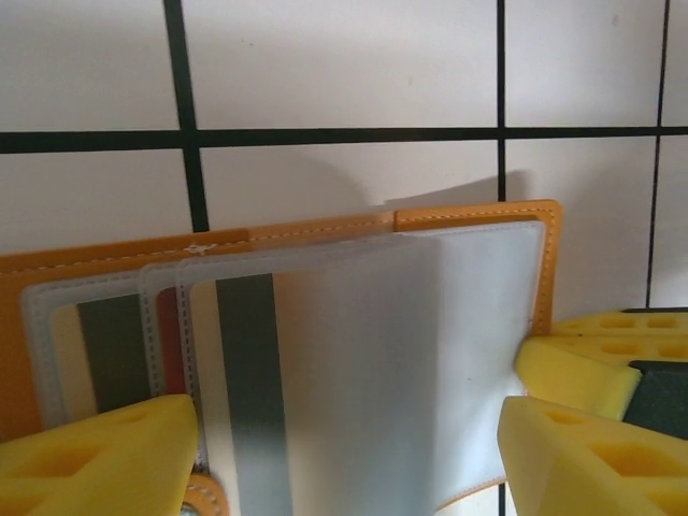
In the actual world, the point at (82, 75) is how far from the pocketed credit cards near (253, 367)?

~7.0 centimeters

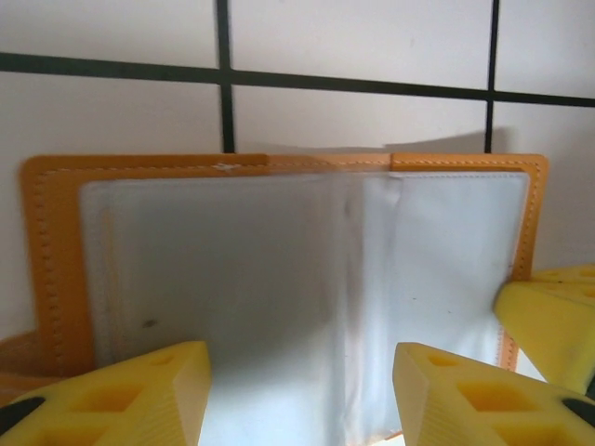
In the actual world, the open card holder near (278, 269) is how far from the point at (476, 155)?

~8.0 centimeters

